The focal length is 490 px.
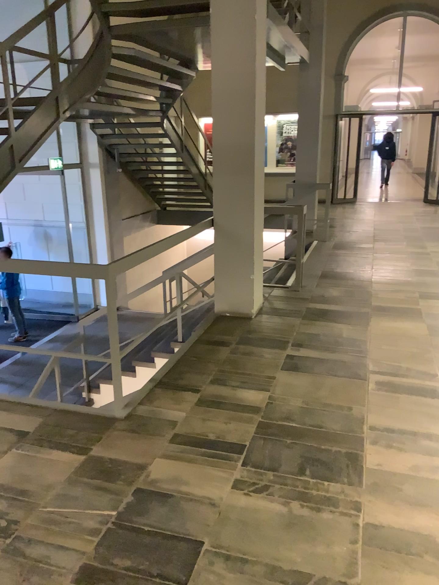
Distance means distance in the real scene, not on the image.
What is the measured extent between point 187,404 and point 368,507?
1.23 m

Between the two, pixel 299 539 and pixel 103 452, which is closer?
pixel 299 539

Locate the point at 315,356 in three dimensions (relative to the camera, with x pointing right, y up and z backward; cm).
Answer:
(71, -52, -357)

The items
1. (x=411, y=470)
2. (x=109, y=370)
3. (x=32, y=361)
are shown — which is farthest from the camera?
(x=32, y=361)

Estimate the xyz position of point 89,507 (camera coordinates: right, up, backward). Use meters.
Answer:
(-0.56, -0.96, -2.10)

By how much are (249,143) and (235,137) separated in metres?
0.14

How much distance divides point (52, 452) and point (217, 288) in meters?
2.24

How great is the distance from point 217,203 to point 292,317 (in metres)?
1.21

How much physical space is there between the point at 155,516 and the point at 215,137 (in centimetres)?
296

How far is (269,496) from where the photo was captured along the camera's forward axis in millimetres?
2152

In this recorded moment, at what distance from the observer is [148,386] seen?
10.0ft

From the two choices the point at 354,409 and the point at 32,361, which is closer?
the point at 354,409

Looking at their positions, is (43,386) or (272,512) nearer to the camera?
(272,512)

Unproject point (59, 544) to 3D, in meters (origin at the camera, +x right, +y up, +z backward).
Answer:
(-0.62, -1.01, -1.91)

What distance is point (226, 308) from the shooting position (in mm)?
4422

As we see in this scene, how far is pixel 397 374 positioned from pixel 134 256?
6.27 feet

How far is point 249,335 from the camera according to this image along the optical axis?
3.96m

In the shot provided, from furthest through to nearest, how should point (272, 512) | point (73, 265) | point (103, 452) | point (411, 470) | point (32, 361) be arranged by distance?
1. point (32, 361)
2. point (73, 265)
3. point (103, 452)
4. point (411, 470)
5. point (272, 512)

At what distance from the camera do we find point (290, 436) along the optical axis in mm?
2596

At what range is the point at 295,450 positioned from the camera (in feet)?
8.13

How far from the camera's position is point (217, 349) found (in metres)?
3.71

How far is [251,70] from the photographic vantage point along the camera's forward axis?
3.96m

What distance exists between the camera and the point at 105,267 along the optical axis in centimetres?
273
